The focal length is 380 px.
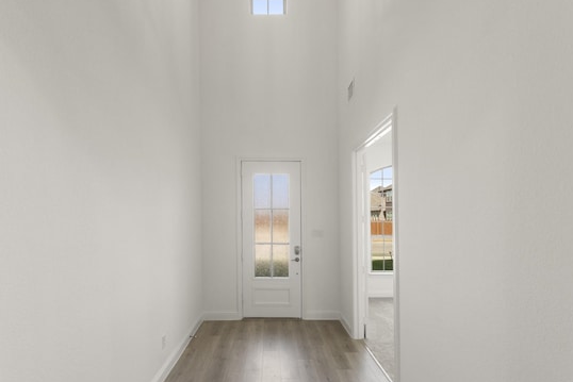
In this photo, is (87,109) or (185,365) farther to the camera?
(185,365)

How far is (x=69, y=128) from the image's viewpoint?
5.85 ft

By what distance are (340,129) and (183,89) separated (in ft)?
6.77

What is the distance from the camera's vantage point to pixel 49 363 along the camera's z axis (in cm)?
156

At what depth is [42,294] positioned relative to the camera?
1523 millimetres

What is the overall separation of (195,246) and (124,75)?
2.59 m

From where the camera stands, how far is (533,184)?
132cm

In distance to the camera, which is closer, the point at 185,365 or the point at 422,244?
the point at 422,244

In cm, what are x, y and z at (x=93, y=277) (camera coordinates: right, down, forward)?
(-103, 46, 199)

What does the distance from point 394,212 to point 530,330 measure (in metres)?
1.58

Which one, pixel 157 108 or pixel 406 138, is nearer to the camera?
pixel 406 138

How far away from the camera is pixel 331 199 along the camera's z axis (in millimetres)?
5184

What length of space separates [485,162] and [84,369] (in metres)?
2.12

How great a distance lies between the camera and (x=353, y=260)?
4326 millimetres

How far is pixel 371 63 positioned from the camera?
3.48m

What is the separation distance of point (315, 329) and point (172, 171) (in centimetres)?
259

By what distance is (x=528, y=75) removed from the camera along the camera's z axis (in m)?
1.34

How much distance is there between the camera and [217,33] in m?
5.21

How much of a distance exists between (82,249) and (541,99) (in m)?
2.05

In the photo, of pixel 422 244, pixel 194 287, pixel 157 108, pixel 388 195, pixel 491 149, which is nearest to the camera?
pixel 491 149

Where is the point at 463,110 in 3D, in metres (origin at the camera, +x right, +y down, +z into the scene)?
(0.83, -0.38, 1.81)

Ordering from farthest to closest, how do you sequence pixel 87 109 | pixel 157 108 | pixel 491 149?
1. pixel 157 108
2. pixel 87 109
3. pixel 491 149

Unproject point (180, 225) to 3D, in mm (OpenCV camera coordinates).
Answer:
(-1112, 360, 3957)
